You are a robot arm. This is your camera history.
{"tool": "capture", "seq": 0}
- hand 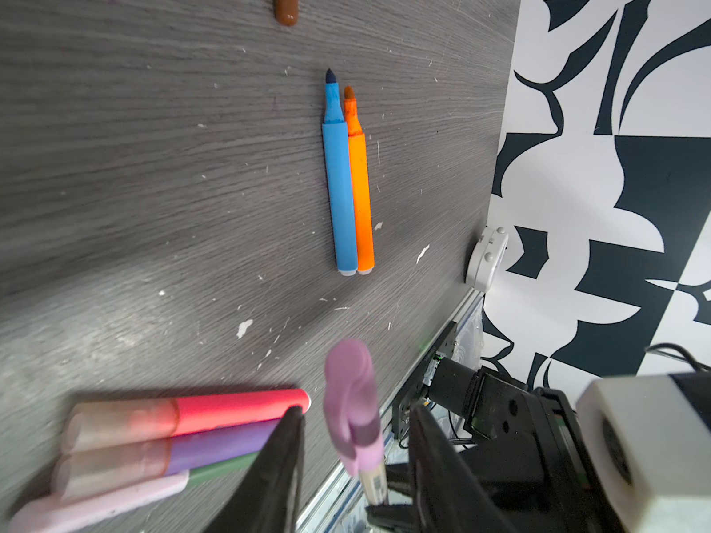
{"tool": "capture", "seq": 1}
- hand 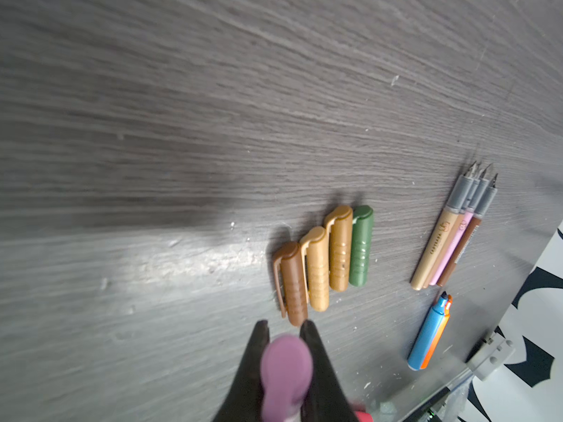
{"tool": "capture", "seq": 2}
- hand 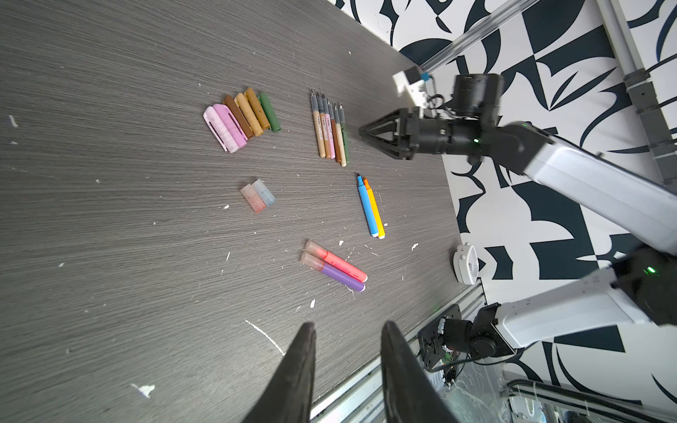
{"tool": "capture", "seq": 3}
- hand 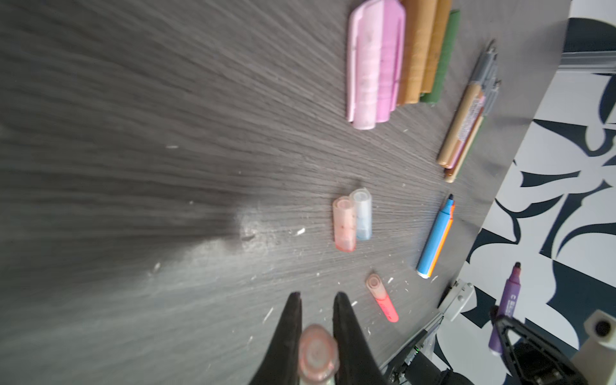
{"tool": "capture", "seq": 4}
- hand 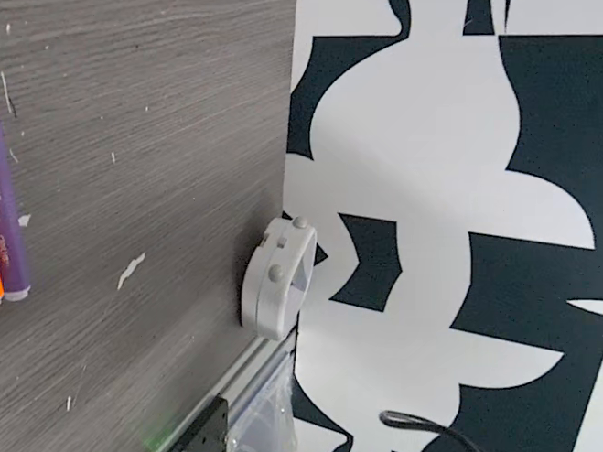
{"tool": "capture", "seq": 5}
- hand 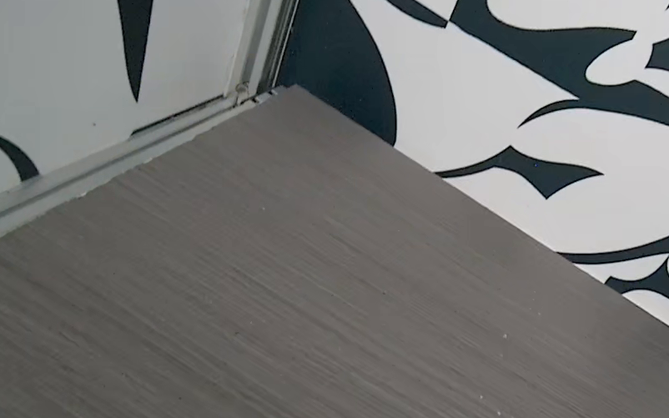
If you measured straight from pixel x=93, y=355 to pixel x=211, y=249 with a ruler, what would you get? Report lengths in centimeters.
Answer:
about 10.1cm
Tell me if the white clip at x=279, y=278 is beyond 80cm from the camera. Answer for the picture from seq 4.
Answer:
no
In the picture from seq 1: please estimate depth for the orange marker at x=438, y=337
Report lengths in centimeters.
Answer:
about 31.2cm
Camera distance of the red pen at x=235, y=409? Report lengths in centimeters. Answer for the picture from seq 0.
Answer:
about 16.3cm
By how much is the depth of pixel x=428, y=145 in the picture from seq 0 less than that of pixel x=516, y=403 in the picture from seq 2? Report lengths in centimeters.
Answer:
41.6cm
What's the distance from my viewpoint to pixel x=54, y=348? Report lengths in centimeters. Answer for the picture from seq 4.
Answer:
about 31.5cm
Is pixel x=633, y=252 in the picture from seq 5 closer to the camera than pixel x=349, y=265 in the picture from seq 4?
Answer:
yes
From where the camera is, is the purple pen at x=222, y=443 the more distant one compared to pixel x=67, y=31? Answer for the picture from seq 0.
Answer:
yes
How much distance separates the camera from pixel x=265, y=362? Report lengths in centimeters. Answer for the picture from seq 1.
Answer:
about 6.6cm
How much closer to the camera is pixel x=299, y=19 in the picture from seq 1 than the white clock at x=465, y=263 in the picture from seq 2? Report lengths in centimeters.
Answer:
56.1cm
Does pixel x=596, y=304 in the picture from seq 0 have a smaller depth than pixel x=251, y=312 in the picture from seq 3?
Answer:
no
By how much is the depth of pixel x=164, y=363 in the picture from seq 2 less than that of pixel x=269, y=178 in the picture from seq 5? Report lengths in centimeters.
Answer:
22.6cm
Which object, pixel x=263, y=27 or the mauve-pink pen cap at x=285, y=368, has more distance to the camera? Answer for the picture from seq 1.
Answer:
pixel x=263, y=27
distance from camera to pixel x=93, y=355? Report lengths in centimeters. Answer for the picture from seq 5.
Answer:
about 29.7cm
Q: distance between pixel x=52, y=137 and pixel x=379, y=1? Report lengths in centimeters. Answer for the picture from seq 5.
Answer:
about 29.7cm
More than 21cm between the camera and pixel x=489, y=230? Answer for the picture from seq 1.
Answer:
yes
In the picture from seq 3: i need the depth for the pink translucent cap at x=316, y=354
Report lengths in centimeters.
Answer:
about 6.3cm
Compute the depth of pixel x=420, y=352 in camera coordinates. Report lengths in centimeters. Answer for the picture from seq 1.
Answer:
about 31.8cm
